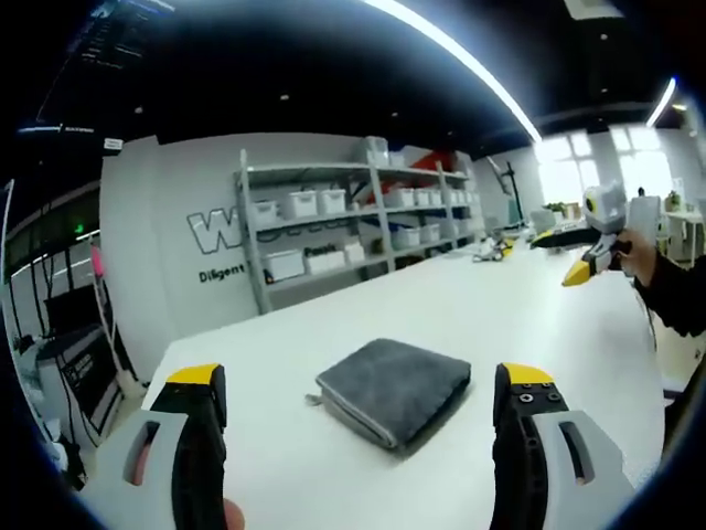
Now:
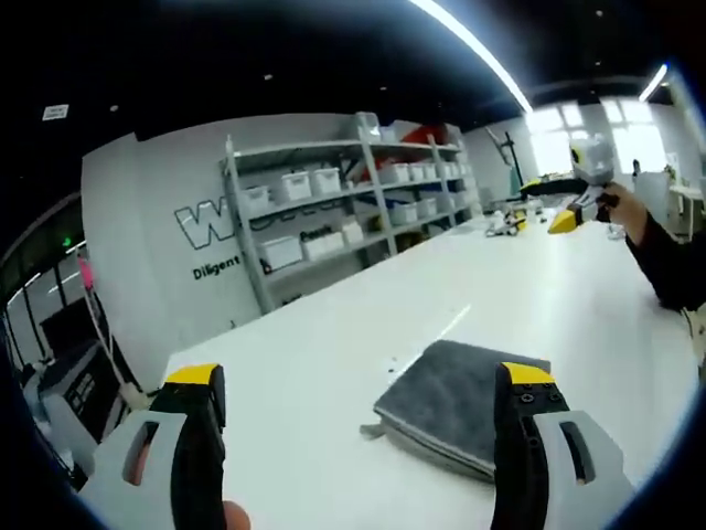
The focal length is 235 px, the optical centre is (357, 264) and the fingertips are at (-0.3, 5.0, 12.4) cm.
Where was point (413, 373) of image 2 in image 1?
[354, 358]
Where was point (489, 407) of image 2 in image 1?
[402, 388]
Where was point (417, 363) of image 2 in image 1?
[359, 351]
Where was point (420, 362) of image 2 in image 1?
[362, 351]
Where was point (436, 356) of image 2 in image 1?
[375, 347]
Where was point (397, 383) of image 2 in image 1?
[340, 364]
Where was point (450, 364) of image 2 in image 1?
[383, 354]
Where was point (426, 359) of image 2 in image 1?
[367, 349]
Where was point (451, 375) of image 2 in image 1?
[382, 362]
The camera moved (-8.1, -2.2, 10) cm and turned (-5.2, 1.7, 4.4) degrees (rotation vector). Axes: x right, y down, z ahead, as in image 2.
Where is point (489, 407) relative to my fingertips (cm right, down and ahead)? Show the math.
Match in image 1: (402, 388)
Lens distortion: too large to triangulate
Depth ≈ 18.8 cm
Right of the camera ≈ 14.3 cm
Down from the camera ≈ 15.6 cm
From the fingertips = (right, down, depth) − fingertips = (14.3, 15.6, 18.8) − (-0.3, 5.0, 12.4) = (14.6, 10.6, 6.4) cm
Between the fingers? no
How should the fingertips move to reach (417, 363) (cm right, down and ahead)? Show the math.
Match in image 1: (359, 351)
Lens distortion: too large to triangulate
Depth ≈ 29.9 cm
Right of the camera ≈ 8.4 cm
Down from the camera ≈ 13.9 cm
From the fingertips = (right, down, depth) − fingertips = (8.4, 13.9, 29.9) − (-0.3, 5.0, 12.4) = (8.7, 8.9, 17.5) cm
Between the fingers? no
